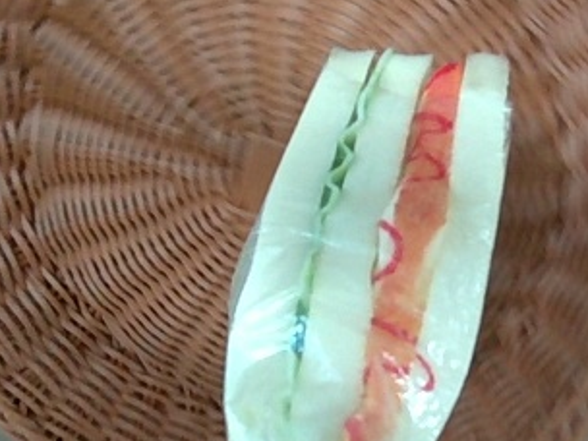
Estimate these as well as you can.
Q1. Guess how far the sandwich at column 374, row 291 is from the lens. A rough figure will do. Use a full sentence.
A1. From the lens, the sandwich at column 374, row 291 is about 16 cm away.

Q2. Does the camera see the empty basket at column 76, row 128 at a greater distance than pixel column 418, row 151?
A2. yes

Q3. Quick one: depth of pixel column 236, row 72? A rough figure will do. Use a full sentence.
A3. The z-distance from the camera to pixel column 236, row 72 is 29 cm.

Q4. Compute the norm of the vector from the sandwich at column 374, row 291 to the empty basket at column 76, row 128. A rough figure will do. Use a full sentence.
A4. The Euclidean distance from the sandwich at column 374, row 291 to the empty basket at column 76, row 128 measures 20 cm.

